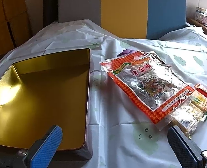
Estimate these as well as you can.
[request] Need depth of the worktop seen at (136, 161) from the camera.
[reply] Looks like 16.4 centimetres.
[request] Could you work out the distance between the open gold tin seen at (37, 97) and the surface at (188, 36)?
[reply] I get 102.6 centimetres.
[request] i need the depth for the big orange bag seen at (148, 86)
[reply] About 24.5 centimetres.
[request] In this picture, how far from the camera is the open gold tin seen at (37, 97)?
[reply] About 28.6 centimetres from the camera.
